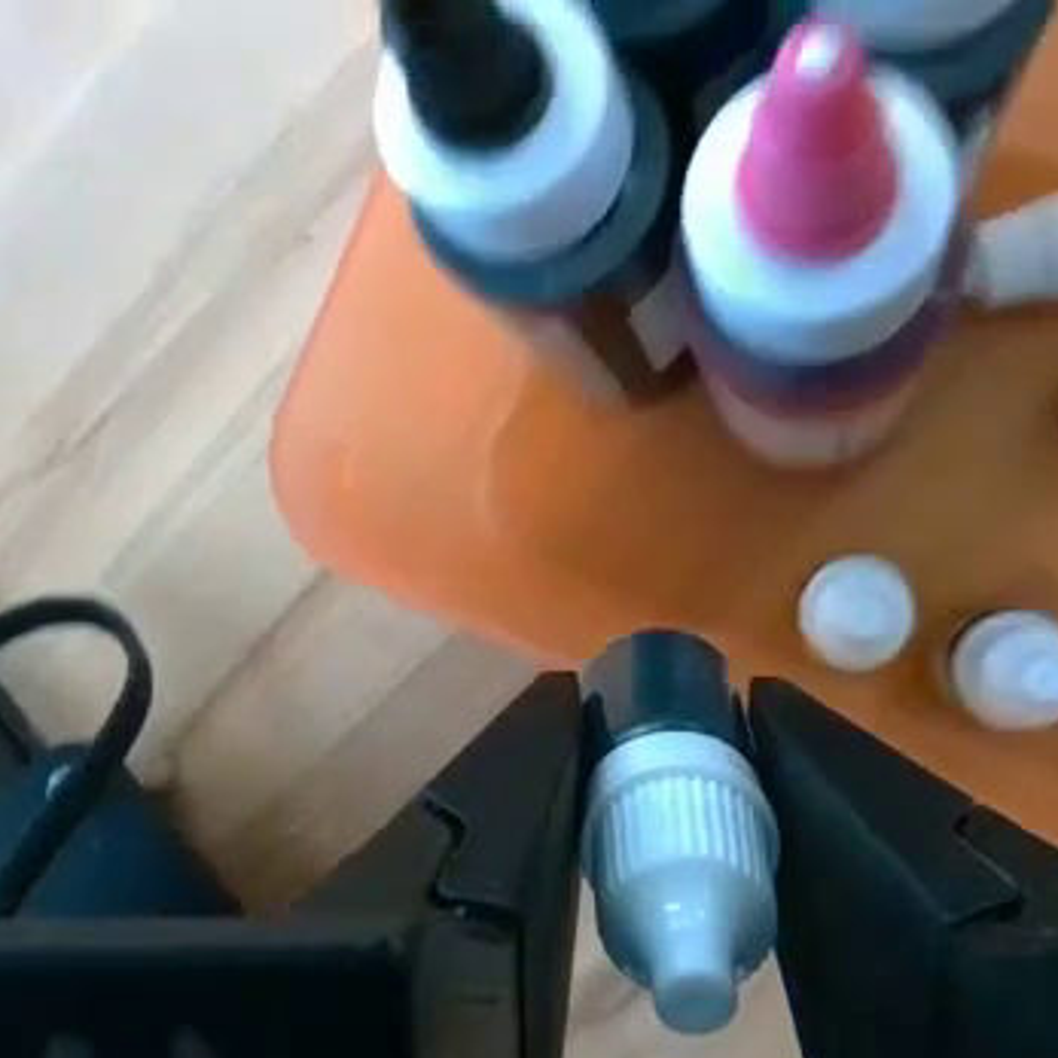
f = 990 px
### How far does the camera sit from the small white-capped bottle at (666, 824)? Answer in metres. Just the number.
0.079

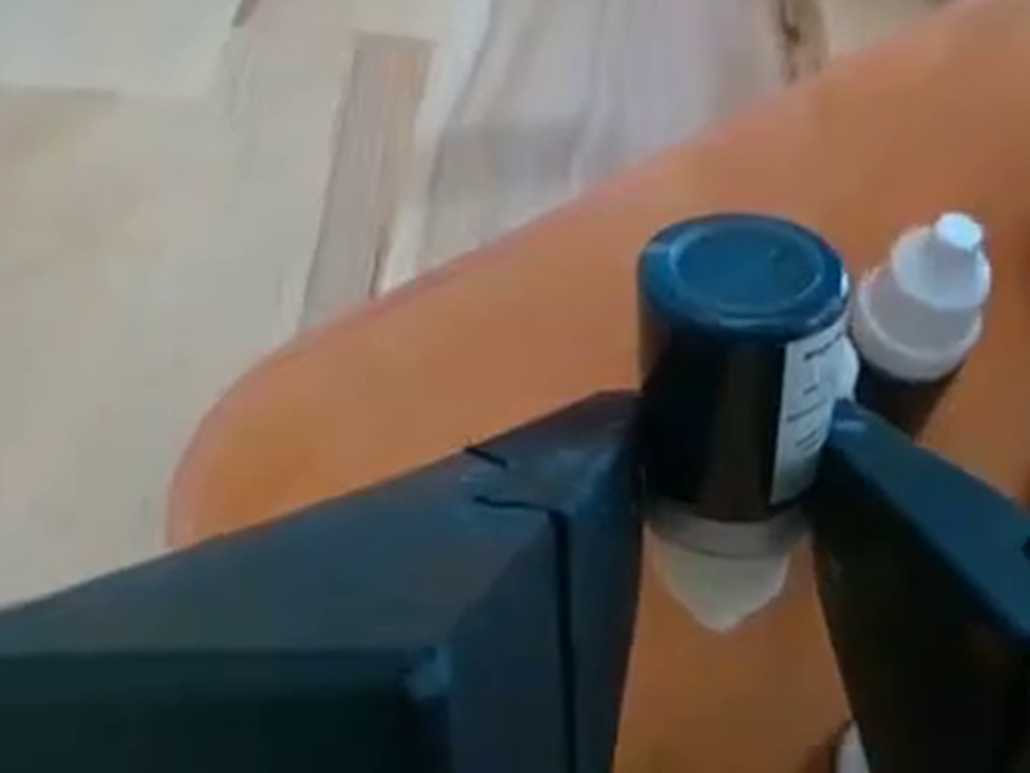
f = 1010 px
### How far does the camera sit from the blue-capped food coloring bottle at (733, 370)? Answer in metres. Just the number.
0.085

